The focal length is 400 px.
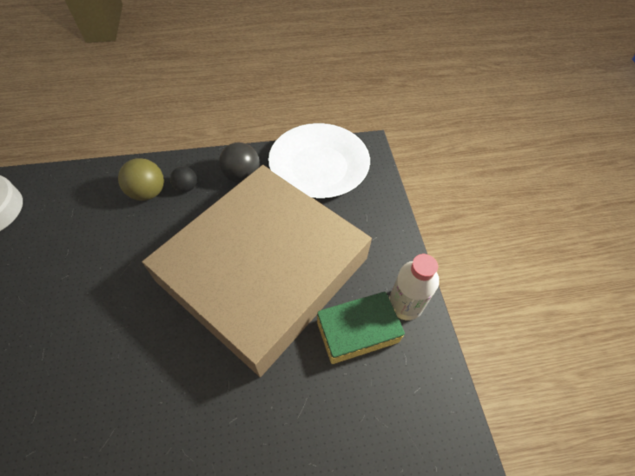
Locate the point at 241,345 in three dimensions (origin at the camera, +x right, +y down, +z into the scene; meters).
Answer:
(-0.092, 0.129, 0.480)

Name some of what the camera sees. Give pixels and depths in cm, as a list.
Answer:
- bottle (414, 287): 49.4 cm
- ball (141, 179): 62.0 cm
- sponge (359, 327): 52.3 cm

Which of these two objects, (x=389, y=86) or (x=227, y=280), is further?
(x=389, y=86)

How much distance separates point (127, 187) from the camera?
2.045 ft

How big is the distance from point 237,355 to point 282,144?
1.254 feet

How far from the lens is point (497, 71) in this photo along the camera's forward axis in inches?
78.76

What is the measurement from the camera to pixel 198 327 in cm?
55.2

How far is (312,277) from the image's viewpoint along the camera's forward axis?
0.531m

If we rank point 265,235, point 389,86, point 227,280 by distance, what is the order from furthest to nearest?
point 389,86, point 265,235, point 227,280

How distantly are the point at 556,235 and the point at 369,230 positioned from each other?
1.140 meters

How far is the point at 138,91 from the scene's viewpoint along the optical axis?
1.863 meters

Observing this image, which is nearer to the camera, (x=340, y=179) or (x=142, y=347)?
(x=142, y=347)

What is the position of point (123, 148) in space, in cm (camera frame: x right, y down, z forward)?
(-80.4, -37.3, 166.5)

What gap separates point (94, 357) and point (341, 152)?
506 millimetres

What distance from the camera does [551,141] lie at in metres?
1.739

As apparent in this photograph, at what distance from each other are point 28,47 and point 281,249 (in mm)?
2267

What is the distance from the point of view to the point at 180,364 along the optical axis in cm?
52.5

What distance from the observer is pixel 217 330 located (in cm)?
49.0
